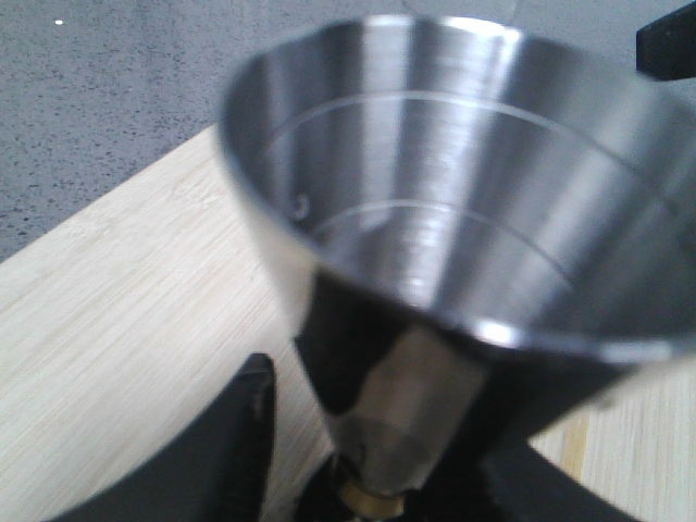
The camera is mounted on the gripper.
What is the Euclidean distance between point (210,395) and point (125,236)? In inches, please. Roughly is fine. 3in.
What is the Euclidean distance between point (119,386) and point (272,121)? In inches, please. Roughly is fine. 4in.
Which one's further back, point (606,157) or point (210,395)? Point (210,395).
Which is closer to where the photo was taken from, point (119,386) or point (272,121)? Point (272,121).
